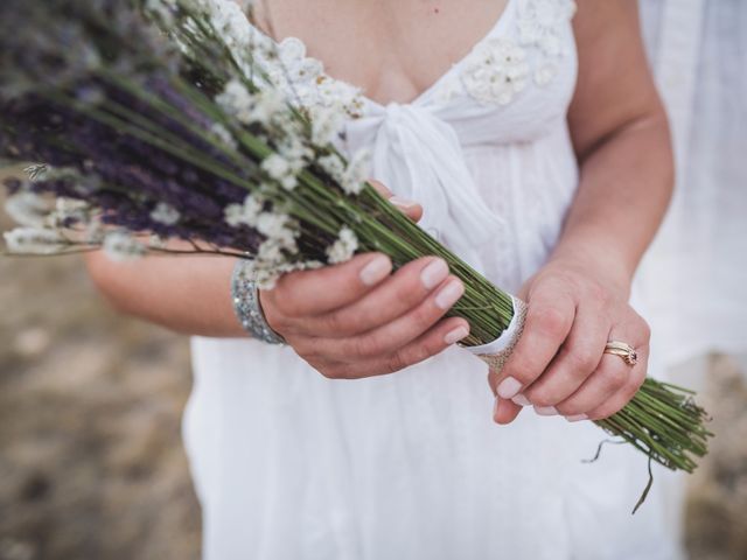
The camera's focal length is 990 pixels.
Q: Please report the distance between the lens and the silver bracelet near (251,305). I need it in mm. Digits only.
A: 706
Q: Let me know the length of the silver bracelet near (251,305). I need it in mm. Digits only.
A: 62
